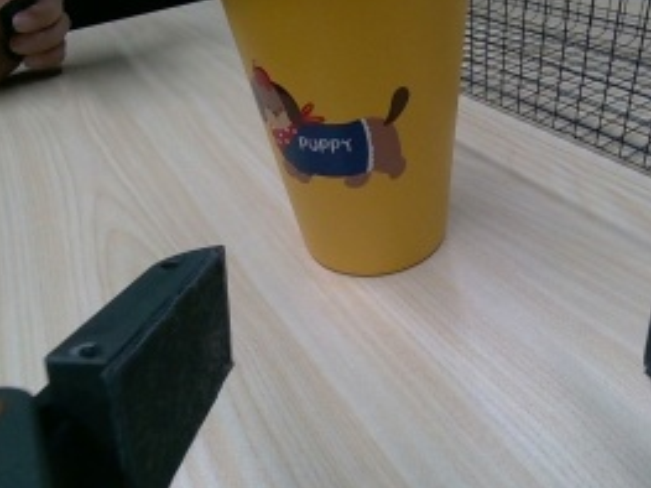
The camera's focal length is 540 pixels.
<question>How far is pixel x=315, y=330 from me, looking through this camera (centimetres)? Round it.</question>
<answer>Pixel x=315, y=330 sits about 19 centimetres away.</answer>
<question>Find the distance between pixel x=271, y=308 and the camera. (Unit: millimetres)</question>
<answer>It's about 200 millimetres away.</answer>
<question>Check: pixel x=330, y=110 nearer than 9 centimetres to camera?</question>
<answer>No.</answer>
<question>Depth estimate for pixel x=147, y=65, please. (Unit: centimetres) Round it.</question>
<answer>About 44 centimetres.</answer>
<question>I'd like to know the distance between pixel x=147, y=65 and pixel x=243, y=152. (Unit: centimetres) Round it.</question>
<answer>It comes to 20 centimetres.</answer>
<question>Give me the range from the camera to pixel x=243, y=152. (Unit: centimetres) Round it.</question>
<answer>The depth is 30 centimetres.</answer>
